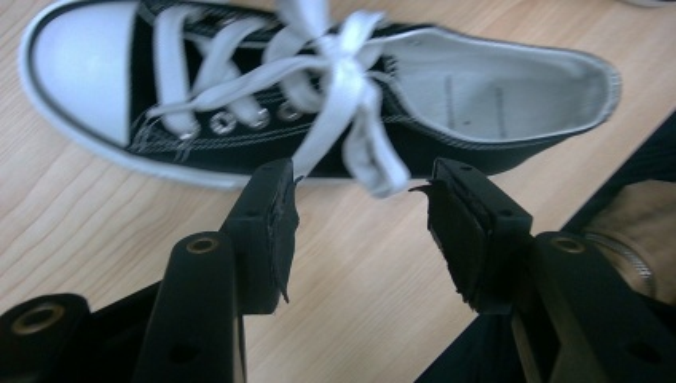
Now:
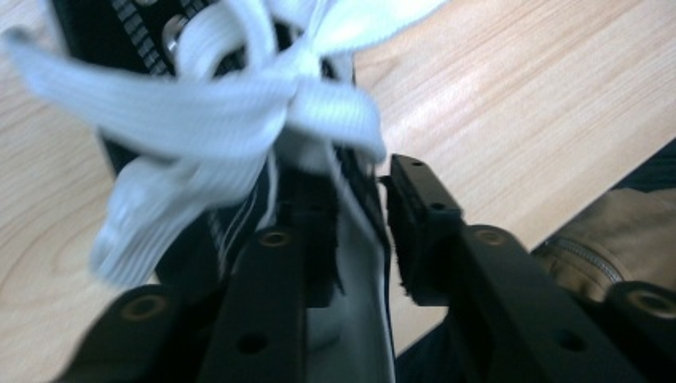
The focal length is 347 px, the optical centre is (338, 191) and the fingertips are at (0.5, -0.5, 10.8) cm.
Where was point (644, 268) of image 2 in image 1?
[665, 249]
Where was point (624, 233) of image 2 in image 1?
[644, 221]
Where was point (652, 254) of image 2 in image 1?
[672, 236]
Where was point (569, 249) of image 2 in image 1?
[595, 241]
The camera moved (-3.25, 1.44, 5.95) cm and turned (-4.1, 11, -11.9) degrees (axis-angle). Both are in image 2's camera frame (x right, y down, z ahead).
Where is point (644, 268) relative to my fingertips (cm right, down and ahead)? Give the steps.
Same point in image 1: (665, 249)
Lens distortion: small
Corrected for the turn = (665, 249) rotated by (4.1, -11, 11.9) degrees = (541, 268)
Parallax in x = 541 - 644 = -103 px
Pixels from centre = 541 - 338 = 203 px
Depth = (focal length * move right - pixels from centre * move ahead) / parallax = (347 * (-3.25) - 203 * 5.95) / (-103) = (-1127.75 - 1207.85) / (-103) = -2335.6 / (-103) = 22.7 cm
Right of the camera: about 20.3 cm
Down from the camera: about 5.1 cm
From the fingertips = (right, down, depth) - fingertips = (20.3, 5.1, 22.7) - (0.5, -0.5, 10.8) = (19.8, 5.6, 11.9) cm
Would the fingertips close on that exact spot? no
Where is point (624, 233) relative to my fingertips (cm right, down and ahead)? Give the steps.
Same point in image 1: (644, 221)
Lens distortion: small
Corrected for the turn = (644, 221) rotated by (4.1, -11, 11.9) degrees = (532, 242)
Parallax in x = 532 - 624 = -92 px
Pixels from centre = 532 - 338 = 194 px
Depth = (focal length * move right - pixels from centre * move ahead) / parallax = (347 * (-3.25) - 194 * 5.95) / (-92) = (-1127.75 - 1154.3) / (-92) = -2282.05 / (-92) = 24.8 cm
Right of the camera: about 20.7 cm
Down from the camera: about 3.0 cm
From the fingertips = (right, down, depth) - fingertips = (20.7, 3.0, 24.8) - (0.5, -0.5, 10.8) = (20.2, 3.5, 14.0) cm
Would the fingertips close on that exact spot? no
